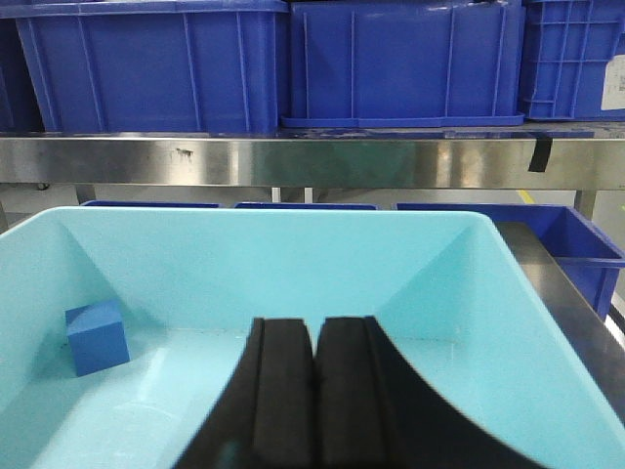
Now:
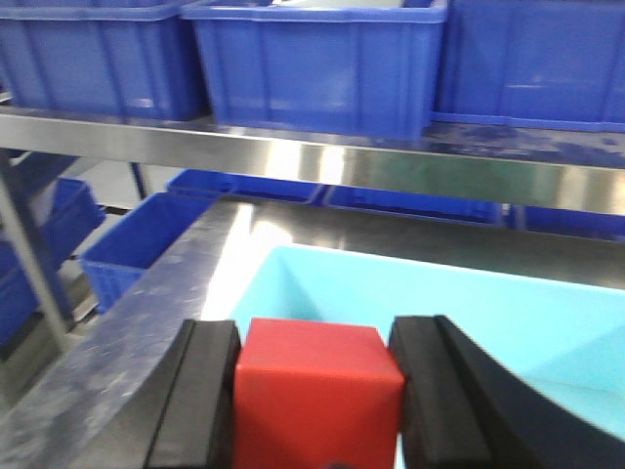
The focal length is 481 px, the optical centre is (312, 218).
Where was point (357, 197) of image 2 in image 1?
hidden
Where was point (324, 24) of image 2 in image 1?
[154, 19]
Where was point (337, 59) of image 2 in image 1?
[172, 55]
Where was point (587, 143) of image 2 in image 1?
[429, 132]
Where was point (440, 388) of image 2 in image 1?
on the gripper
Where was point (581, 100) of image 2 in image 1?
[423, 99]
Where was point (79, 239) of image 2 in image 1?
out of view
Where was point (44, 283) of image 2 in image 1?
out of view
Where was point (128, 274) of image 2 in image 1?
out of view
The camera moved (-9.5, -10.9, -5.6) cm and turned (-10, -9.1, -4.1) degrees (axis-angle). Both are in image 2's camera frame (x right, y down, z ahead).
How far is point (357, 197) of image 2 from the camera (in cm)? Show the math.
Match in image 1: hidden, so can't triangulate
Depth ≈ 117.5 cm
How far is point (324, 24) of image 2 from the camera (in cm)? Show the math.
Match in image 1: (154, 19)
Lens distortion: small
Without the rotation = (154, 19) rotated by (10, 9.1, 4.1) degrees = (243, -87)
Disparity in y = -87 − 24 = -111 px
Pixels from centre = -87 − 218 = -305 px
Depth = (focal length × move down − pixels from centre × move ahead) ÷ disparity = (481 × (-10.9) − (-305) × (-5.6)) ÷ (-111) = (-5242.9 − 1708) ÷ (-111) = -6950.9 ÷ (-111) = 62.6 cm
